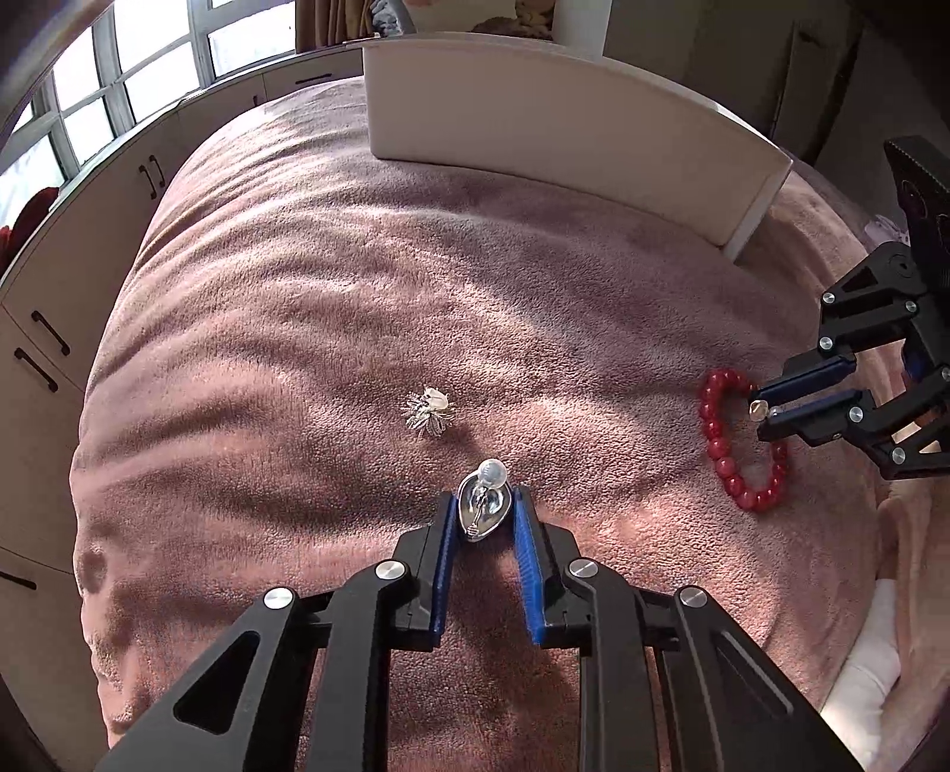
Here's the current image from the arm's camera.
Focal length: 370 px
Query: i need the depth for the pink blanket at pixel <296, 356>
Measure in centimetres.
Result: I'd say 15 centimetres.
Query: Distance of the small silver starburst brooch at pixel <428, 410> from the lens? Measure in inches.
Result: Looks like 5 inches.
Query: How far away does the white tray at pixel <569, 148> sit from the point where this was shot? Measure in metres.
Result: It's 0.19 metres away.
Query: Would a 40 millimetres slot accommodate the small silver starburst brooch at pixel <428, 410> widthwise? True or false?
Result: true
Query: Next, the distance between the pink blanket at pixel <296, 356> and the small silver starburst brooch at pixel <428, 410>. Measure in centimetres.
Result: Around 7 centimetres, point to point.
